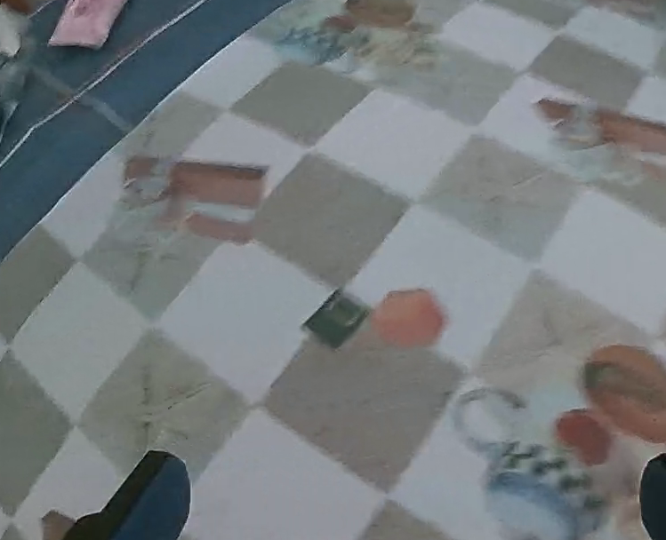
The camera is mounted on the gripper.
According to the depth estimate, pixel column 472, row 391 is 9 in from the camera.
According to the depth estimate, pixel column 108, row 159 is 12 in from the camera.
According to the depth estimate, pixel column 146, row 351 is 10 in from the camera.
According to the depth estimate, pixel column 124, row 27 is 16 in from the camera.
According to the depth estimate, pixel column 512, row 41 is 13 in from the camera.
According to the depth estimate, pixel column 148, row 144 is 12 in from the camera.
